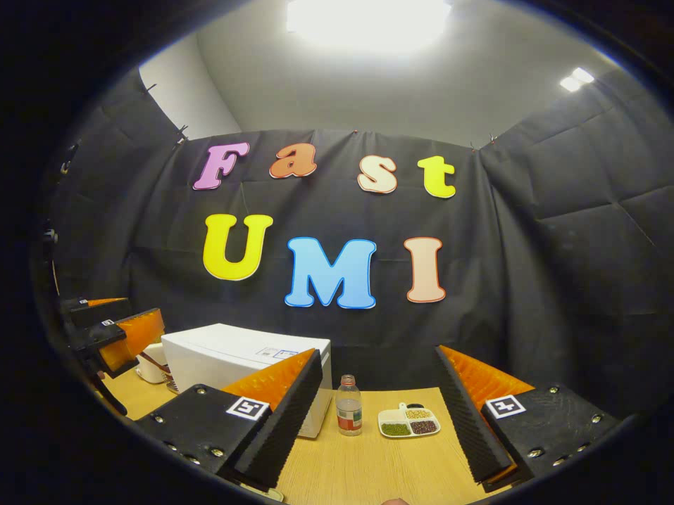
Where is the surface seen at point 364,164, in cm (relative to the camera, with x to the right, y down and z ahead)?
(12.2, -49.5, 105.0)

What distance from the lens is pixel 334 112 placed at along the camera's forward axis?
2.359m

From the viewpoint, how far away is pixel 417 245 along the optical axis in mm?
908

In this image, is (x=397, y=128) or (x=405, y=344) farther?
(x=397, y=128)

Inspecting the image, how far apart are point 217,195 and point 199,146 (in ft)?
1.953

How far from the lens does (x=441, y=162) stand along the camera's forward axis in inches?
39.23

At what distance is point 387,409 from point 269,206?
1031 millimetres

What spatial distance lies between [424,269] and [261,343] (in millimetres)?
685

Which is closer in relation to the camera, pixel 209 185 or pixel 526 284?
pixel 526 284

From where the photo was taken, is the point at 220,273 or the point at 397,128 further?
the point at 397,128

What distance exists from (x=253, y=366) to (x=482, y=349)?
0.843 metres

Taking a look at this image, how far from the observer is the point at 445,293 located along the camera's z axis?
0.835m

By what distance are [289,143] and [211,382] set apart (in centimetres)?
125.9

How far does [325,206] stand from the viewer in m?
1.003

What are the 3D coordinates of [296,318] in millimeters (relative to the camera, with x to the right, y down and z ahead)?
(-171, 300, 885)

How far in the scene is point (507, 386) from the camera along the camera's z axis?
69 millimetres

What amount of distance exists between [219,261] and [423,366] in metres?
1.020

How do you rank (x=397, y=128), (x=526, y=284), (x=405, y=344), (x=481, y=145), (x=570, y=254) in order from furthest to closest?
1. (x=397, y=128)
2. (x=481, y=145)
3. (x=405, y=344)
4. (x=526, y=284)
5. (x=570, y=254)

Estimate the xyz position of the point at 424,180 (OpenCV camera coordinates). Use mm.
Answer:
(408, -400, 986)

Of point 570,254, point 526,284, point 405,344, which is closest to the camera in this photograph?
point 570,254

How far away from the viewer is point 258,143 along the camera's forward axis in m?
1.142

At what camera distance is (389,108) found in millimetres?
2145

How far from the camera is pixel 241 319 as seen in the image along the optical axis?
88.6cm
